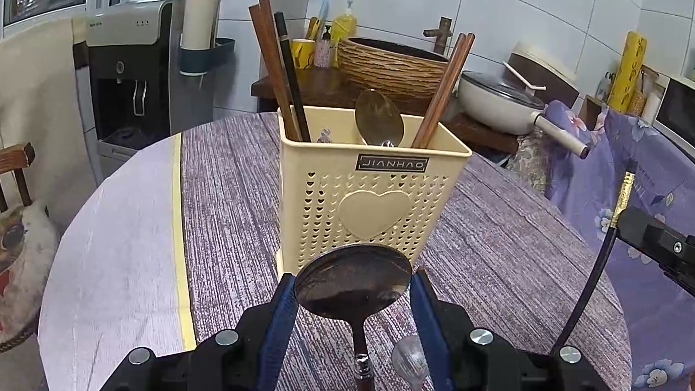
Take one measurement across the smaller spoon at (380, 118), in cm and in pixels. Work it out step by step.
Real size ≈ 3.7 cm
Opposite edges: (355, 118), (401, 118)
Apparent size = 401 − 355 = 46 px
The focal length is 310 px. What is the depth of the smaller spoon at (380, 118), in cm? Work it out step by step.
Distance from the camera = focal length × real size ÷ apparent size = 310 × 3.7 ÷ 46 = 24.9 cm
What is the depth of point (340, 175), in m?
0.20
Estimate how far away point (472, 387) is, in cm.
6.2
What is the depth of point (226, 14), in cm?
74.9
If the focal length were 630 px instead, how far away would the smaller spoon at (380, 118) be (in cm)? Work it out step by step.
Distance from the camera = focal length × real size ÷ apparent size = 630 × 3.7 ÷ 46 = 50.7 cm
